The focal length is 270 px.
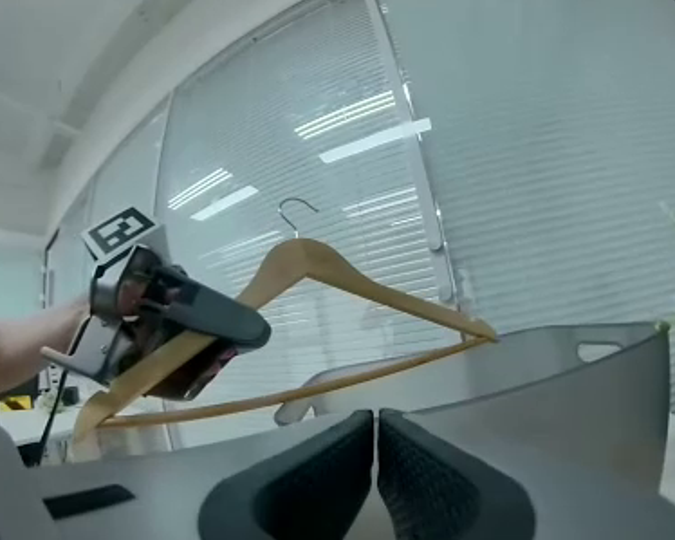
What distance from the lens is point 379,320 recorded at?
60.0cm

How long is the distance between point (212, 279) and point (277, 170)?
0.404 metres

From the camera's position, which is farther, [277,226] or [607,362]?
[277,226]

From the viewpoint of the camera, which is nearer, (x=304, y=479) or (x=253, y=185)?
(x=304, y=479)

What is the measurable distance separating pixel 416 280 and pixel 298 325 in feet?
1.055

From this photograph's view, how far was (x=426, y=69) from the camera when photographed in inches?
24.54

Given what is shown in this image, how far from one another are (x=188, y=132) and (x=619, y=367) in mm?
1463

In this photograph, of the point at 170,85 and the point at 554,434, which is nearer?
the point at 554,434

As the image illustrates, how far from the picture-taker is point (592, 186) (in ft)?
1.362

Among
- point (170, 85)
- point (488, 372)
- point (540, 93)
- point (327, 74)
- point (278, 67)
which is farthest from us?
point (170, 85)

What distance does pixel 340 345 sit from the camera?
637mm

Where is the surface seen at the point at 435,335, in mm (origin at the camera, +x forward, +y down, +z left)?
(539, 139, -205)

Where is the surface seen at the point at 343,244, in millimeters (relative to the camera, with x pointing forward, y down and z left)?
(667, -62, -15)

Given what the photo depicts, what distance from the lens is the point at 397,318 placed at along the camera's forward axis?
581 mm

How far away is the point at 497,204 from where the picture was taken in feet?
1.678

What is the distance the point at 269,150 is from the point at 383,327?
0.646m

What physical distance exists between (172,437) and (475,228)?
1.273m

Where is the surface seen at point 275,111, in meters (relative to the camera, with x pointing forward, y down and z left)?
(0.854, -0.536, 0.223)

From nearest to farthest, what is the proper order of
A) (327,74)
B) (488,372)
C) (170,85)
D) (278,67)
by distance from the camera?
1. (488,372)
2. (327,74)
3. (278,67)
4. (170,85)

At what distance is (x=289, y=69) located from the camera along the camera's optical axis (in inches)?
34.05

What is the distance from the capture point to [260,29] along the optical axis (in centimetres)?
99.8

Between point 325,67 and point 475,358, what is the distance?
94.5cm

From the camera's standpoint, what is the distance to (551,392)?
0.427 ft
